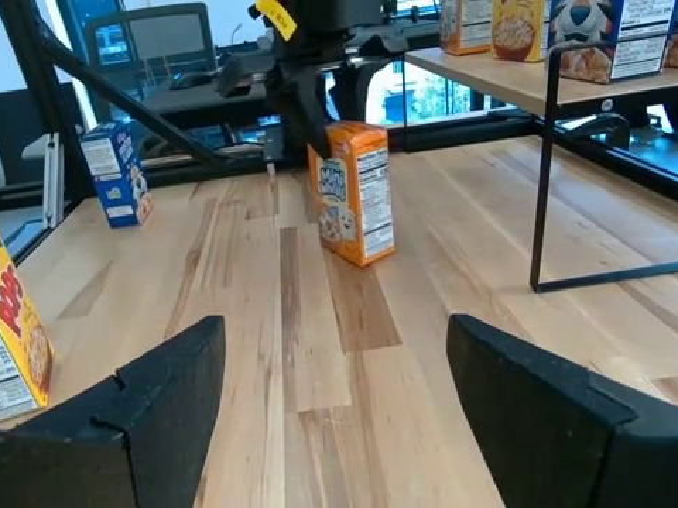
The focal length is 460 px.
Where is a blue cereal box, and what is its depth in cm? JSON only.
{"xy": [109, 147], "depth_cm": 55.3}
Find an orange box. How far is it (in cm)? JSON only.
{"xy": [464, 33], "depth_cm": 53.2}
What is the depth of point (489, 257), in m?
0.422
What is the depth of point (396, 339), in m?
0.341
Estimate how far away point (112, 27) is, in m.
1.647
